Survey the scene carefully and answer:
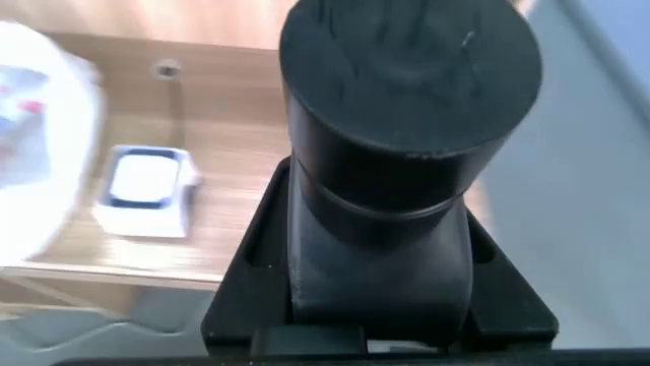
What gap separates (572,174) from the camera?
1.472 meters

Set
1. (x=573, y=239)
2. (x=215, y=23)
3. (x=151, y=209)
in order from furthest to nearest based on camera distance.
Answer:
(x=573, y=239) > (x=215, y=23) > (x=151, y=209)

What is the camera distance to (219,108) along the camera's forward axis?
604 mm

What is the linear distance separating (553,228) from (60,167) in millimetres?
1614

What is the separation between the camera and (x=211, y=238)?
0.484 metres

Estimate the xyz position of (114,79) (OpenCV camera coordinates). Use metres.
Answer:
(-0.391, -0.189, 0.615)

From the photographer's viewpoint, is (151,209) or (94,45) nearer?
(151,209)

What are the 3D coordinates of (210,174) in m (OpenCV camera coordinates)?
(-0.182, -0.010, 0.535)

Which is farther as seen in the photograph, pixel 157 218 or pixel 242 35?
pixel 242 35

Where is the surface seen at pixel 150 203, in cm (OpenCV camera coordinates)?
(-23.2, 3.1, 44.3)

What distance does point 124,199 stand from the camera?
0.438 metres

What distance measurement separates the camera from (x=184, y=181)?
0.474m

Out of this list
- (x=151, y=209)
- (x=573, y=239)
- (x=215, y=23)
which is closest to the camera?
(x=151, y=209)

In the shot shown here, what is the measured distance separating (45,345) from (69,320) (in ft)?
0.252

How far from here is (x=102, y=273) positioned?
0.441 m

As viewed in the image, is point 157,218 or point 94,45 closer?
point 157,218

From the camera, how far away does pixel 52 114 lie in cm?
49.2

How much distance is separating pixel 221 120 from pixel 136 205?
0.219 meters

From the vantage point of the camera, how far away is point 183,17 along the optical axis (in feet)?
1.995

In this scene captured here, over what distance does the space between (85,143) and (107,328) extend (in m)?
0.730

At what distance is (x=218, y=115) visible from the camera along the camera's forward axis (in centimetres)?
59.5

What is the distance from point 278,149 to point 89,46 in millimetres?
446

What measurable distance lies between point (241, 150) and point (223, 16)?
25.5 cm
